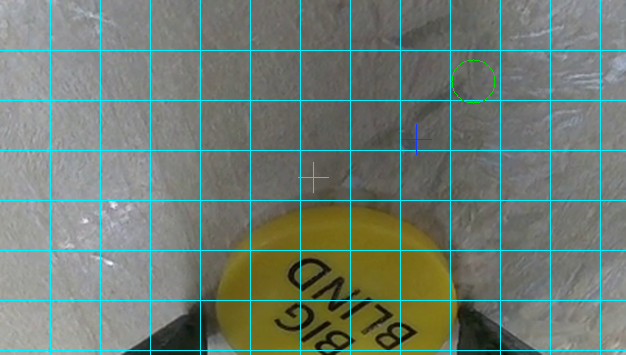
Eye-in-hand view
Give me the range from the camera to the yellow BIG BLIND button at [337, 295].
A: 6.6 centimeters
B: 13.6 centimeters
B: 13.6 centimeters
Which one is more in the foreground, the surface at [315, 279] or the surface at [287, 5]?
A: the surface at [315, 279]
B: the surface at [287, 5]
B: the surface at [287, 5]
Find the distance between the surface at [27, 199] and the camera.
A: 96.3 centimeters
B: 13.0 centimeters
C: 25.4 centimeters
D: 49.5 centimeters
B: 13.0 centimeters
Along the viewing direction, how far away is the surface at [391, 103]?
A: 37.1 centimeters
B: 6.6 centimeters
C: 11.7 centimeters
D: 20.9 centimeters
C: 11.7 centimeters
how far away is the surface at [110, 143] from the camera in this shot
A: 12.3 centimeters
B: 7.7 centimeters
A: 12.3 centimeters
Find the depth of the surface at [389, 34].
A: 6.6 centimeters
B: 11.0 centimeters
B: 11.0 centimeters
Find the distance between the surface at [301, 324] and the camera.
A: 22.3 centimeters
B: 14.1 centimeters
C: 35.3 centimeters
B: 14.1 centimeters
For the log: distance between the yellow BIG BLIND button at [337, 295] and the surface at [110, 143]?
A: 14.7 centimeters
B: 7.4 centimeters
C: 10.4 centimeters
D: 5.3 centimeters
D: 5.3 centimeters
